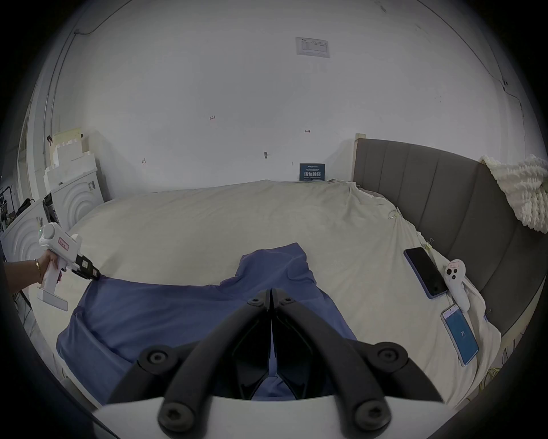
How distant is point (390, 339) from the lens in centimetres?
18.2

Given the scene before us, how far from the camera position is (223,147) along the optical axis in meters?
0.968

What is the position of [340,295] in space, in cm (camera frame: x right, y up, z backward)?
(13.2, -14.9, -28.2)

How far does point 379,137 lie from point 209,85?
48.34 inches

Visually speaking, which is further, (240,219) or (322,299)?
(240,219)

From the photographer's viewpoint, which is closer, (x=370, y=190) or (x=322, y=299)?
(x=322, y=299)

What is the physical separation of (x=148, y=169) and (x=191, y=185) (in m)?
0.433

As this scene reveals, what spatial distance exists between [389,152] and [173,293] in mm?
908

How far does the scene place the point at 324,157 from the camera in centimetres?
101.1

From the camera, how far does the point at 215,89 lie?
0.782 m

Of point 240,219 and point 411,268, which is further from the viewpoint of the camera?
point 240,219

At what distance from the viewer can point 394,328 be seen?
196 mm

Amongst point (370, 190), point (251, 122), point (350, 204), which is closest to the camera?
point (350, 204)

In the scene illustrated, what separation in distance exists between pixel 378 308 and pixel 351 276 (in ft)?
0.309

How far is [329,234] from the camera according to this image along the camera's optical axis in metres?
0.459

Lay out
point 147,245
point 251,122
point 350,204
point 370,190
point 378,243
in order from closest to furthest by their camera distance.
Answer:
1. point 378,243
2. point 147,245
3. point 350,204
4. point 370,190
5. point 251,122

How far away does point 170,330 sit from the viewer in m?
0.213

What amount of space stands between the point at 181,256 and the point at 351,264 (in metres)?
0.441

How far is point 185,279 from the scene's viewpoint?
12.92 inches

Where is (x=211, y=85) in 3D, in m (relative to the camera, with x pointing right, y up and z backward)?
(-0.409, 0.875, -0.761)

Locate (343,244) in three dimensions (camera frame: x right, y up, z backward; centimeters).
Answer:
(18.9, -6.7, -41.7)

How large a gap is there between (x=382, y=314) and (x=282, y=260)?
248mm

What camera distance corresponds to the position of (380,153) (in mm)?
628
